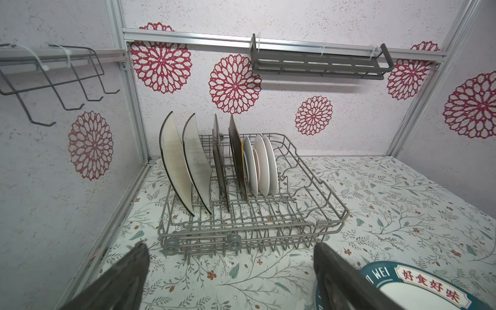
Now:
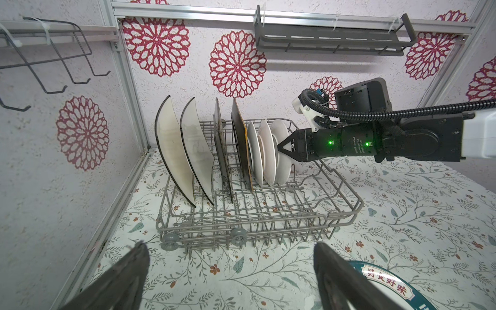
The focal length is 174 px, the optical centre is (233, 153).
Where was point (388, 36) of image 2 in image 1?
[370, 62]
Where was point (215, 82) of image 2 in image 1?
[213, 99]
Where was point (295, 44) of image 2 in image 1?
[287, 68]
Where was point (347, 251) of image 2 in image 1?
hidden
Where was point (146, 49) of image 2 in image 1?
[151, 68]
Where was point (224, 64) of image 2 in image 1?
[222, 83]
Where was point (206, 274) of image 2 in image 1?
[203, 280]
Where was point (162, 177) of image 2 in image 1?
[162, 187]
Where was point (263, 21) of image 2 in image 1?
[258, 47]
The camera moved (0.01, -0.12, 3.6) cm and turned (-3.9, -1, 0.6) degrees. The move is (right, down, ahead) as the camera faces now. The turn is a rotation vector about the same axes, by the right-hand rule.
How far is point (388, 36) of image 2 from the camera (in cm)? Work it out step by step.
In image 1: (370, 62)
Lens distortion: small, but non-square pixels can throw off triangulation
Estimated depth ≈ 56.3 cm
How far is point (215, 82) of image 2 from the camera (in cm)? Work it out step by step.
In image 1: (213, 99)
Lens distortion: small
Corrected for the turn = (213, 99) rotated by (3.9, 1, -0.6) degrees = (215, 86)
Shift in y = 86 − 82 = 4 px, too small to triangulate
Estimated depth ≈ 64.6 cm
